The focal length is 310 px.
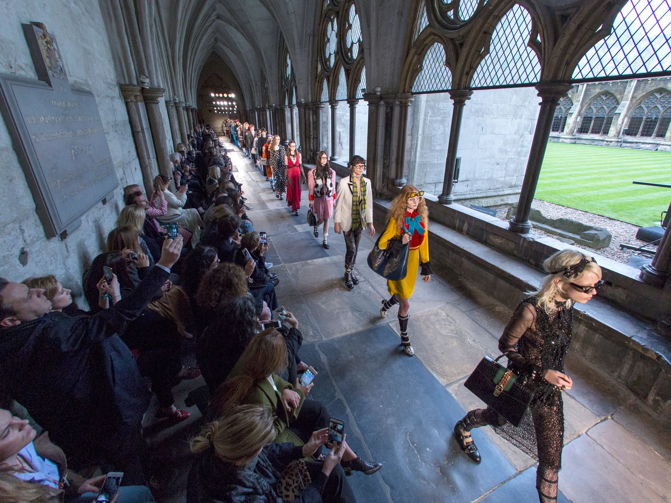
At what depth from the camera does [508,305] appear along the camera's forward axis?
419 centimetres

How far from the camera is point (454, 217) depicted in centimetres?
562

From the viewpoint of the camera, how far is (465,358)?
3320 millimetres

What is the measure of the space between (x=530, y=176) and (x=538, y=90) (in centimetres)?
108

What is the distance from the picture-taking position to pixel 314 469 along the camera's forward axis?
5.53ft

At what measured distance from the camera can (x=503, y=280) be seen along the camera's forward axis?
4.24m

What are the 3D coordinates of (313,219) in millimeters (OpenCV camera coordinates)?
(-424, -606, 5938)

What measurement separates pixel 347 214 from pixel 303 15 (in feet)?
32.5

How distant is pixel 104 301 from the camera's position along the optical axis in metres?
2.07

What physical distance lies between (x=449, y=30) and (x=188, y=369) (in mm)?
6350

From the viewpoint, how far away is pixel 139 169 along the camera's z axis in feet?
18.3

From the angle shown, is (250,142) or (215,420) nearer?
(215,420)

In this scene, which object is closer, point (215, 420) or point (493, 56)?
point (215, 420)

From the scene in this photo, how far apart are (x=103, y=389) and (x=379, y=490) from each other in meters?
1.87

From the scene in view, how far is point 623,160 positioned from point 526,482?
23250 mm

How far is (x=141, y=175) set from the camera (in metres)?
5.66

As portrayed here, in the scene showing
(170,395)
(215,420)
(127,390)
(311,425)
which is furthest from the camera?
(170,395)

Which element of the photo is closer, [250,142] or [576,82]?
[576,82]

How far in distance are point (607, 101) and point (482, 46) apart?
24094 millimetres

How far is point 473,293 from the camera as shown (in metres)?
4.55

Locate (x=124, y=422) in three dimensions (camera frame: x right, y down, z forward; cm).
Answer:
(-118, 96, 174)

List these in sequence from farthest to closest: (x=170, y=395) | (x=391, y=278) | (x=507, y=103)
(x=507, y=103)
(x=391, y=278)
(x=170, y=395)

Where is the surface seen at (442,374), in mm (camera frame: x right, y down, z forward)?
(1069, 1236, 3107)
